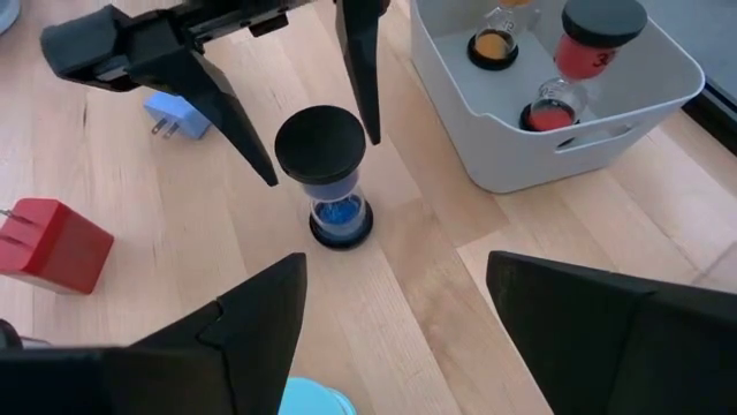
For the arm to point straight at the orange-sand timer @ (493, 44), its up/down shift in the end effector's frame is 7.5 cm up.
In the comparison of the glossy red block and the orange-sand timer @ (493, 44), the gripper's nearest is the glossy red block.
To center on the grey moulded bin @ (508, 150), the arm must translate right.
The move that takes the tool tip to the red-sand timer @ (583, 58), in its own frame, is 12.7 cm right, 6.1 cm up and 16.2 cm forward.
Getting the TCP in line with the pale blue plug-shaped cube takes 16.7 cm left and 1.9 cm up.
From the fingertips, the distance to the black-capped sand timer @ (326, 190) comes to 9.2 cm.
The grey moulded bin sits 23.3 cm from the camera.
